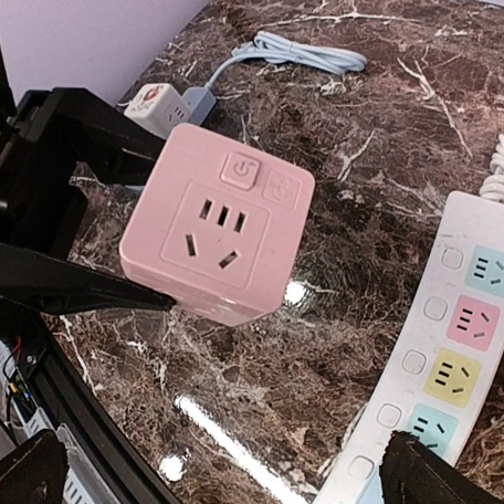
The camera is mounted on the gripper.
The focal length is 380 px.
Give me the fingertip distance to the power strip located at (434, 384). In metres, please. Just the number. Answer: 0.199
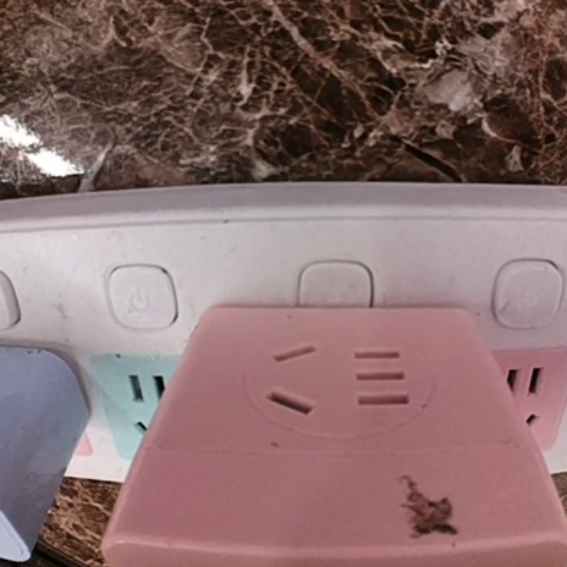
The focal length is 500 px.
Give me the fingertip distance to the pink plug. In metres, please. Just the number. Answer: 0.044
